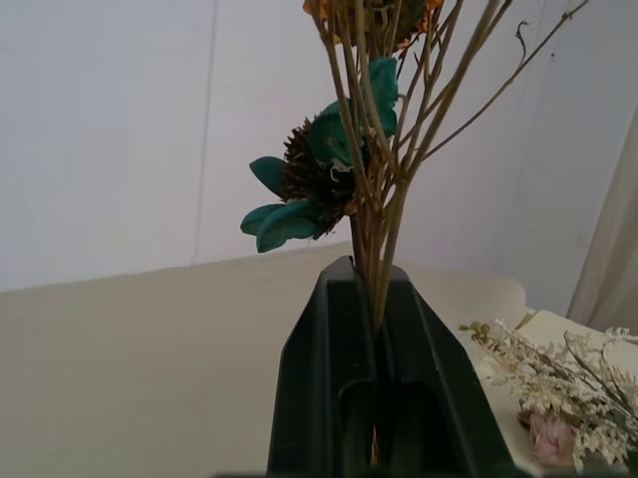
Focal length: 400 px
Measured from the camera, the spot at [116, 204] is 19.3 in away.
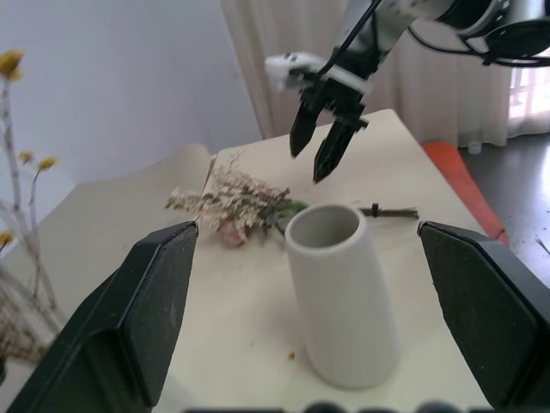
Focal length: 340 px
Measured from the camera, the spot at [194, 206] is 18.6 in away.
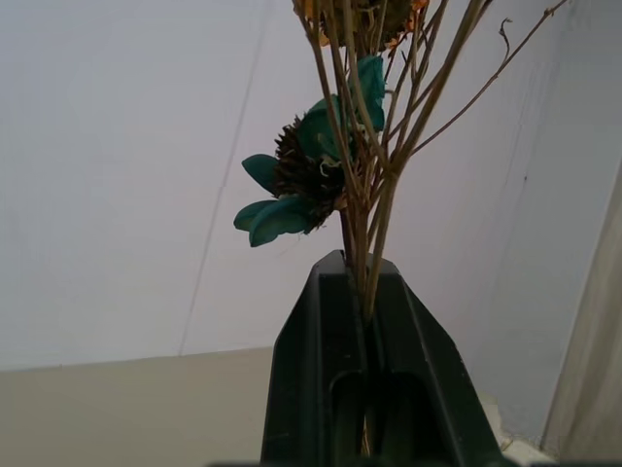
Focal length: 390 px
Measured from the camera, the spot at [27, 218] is 16.3 in away.
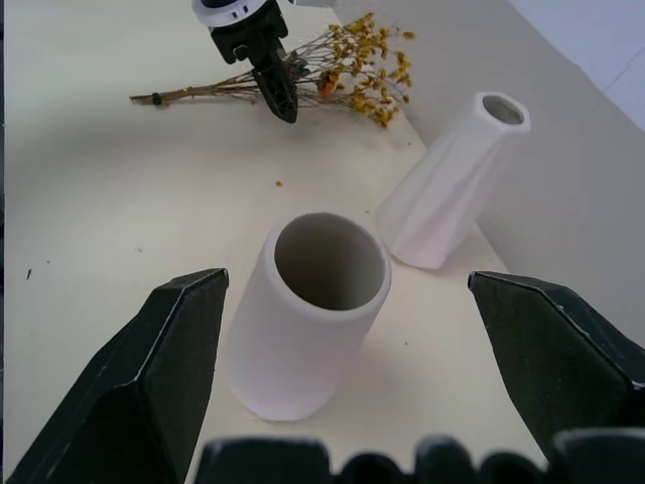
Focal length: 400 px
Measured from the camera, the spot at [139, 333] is 2.6 in away.
